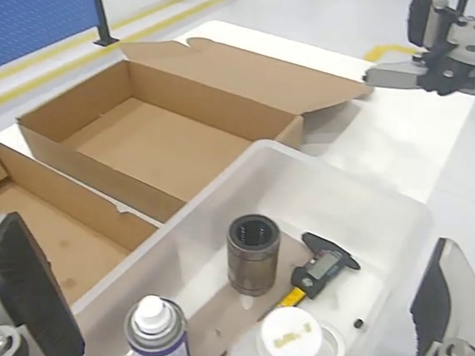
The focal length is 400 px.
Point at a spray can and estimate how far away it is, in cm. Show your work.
Location: (162, 343)
Endpoints: (132, 349), (187, 342)
Apparent size = sqrt((187 - 132)**2 + (349 - 342)**2) = 55 px
True size ~ 3.9 cm
Distance = focal length * true size / apparent size = 400 * 3.9 / 55 = 28.4 cm
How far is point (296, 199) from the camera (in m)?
0.454
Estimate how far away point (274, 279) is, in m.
0.411
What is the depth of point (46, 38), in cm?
247.5
